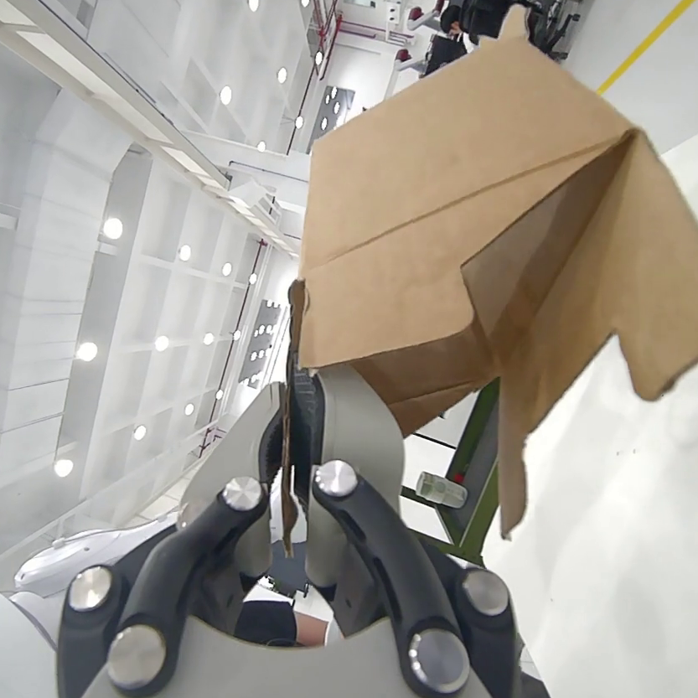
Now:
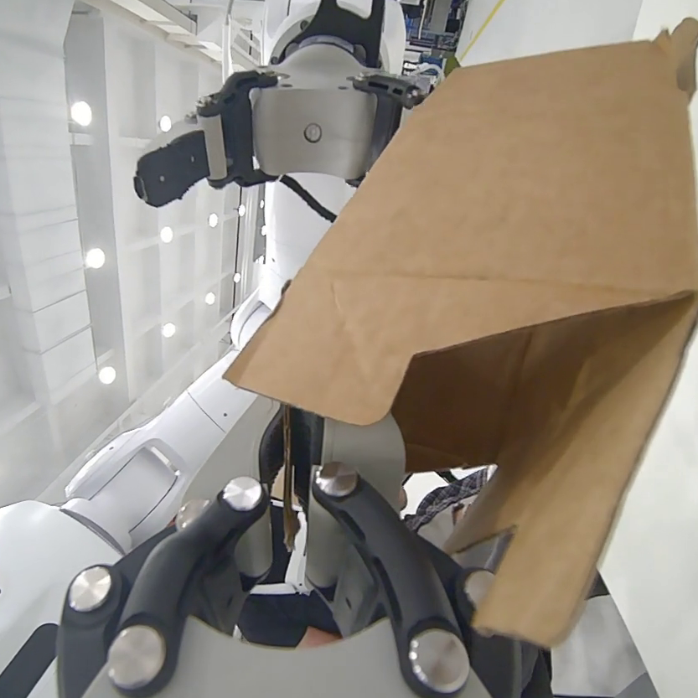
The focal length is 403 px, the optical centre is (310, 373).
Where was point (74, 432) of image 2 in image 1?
[7, 524]
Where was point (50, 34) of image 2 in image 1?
[104, 162]
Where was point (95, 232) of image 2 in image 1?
[94, 328]
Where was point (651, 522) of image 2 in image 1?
[630, 688]
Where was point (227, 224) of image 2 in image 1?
[221, 344]
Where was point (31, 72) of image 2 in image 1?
[79, 186]
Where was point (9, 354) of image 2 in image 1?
out of view
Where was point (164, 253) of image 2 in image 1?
[155, 360]
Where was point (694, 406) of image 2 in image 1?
[663, 569]
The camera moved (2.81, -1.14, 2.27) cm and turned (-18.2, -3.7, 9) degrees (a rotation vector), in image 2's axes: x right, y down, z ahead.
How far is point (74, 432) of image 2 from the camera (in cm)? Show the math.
Same point in image 1: (7, 524)
Lens distortion: too large to triangulate
Depth ≈ 465.0 cm
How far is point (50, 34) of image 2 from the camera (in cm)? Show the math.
Same point in image 1: (104, 162)
Lens distortion: too large to triangulate
Depth ≈ 337.2 cm
